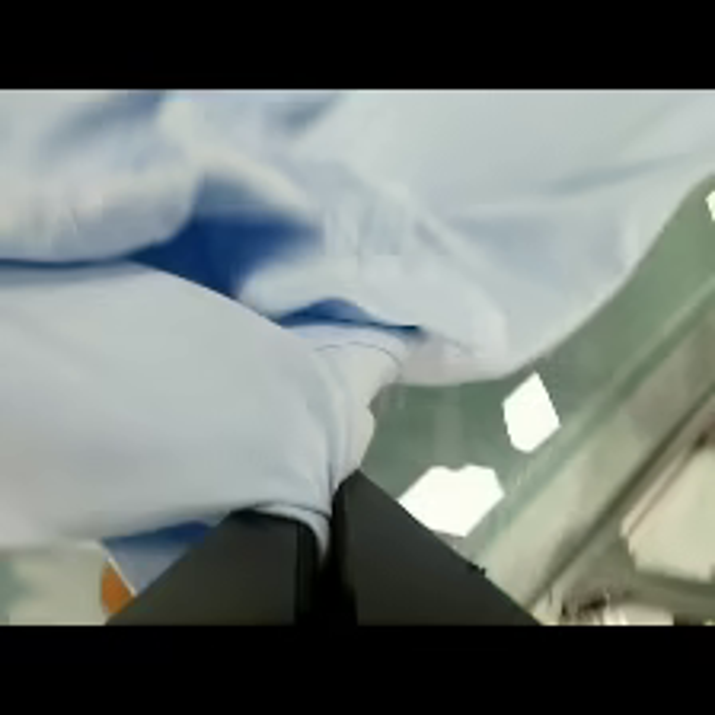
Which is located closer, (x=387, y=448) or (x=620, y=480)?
(x=387, y=448)

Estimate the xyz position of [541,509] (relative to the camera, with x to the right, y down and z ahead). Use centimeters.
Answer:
(14.3, 9.6, 52.8)

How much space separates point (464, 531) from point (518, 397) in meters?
0.099

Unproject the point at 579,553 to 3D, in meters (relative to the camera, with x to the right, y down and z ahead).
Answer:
(0.174, 0.130, 0.540)

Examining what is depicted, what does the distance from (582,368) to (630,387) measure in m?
0.057

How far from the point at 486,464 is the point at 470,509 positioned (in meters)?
0.032

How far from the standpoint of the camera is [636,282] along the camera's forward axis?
0.591 meters

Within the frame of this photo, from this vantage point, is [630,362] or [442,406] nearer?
[442,406]

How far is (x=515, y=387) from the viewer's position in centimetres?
51.8

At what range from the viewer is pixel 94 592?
0.361 metres

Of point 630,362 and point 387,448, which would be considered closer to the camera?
point 387,448

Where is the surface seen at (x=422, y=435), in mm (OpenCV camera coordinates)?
(56, 41, 473)

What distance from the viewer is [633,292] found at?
1.930 ft

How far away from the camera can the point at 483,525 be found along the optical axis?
1.632 feet

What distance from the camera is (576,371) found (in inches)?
21.72

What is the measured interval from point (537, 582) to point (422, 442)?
0.140 meters

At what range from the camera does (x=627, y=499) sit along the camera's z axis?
1.876 ft

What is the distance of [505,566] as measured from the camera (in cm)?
50.5

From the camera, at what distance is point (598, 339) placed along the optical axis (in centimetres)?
56.5

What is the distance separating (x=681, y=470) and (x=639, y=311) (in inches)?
5.10

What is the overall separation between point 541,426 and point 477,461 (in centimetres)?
6.4
